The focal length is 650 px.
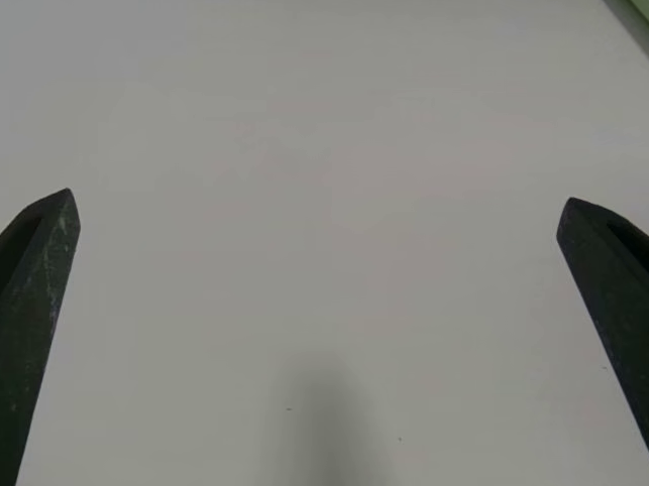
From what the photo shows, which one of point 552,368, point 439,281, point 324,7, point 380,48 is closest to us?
point 552,368

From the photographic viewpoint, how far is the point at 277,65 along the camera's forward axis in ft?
1.08

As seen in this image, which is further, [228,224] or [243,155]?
[243,155]

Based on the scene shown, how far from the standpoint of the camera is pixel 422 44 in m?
0.35

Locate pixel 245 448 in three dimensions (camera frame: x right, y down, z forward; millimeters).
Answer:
(-23, 59, 186)

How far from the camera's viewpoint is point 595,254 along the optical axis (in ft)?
0.37

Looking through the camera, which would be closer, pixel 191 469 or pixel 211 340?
pixel 191 469

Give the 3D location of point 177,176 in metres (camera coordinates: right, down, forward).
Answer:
(-0.062, -0.028, 0.266)

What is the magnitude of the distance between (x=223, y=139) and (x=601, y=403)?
17.8cm

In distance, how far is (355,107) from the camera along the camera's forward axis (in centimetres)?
30.5

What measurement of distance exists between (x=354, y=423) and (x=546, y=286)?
0.09 metres

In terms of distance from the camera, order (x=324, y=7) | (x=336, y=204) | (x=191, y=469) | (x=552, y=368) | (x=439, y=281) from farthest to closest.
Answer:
(x=324, y=7) > (x=336, y=204) > (x=439, y=281) > (x=552, y=368) > (x=191, y=469)

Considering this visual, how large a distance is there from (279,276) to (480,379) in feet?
0.25

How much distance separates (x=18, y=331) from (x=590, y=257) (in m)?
0.09

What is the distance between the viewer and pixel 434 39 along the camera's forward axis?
35.1 centimetres

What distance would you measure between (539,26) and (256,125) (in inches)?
6.94

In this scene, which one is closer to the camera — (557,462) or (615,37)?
(557,462)

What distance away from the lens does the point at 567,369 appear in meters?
0.21

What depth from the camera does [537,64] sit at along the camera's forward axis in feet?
1.10

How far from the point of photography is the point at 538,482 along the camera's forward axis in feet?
0.60

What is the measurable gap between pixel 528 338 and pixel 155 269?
0.422ft

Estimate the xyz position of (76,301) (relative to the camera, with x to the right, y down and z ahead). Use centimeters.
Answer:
(-8.6, 2.0, 21.9)

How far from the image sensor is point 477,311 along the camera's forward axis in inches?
8.81
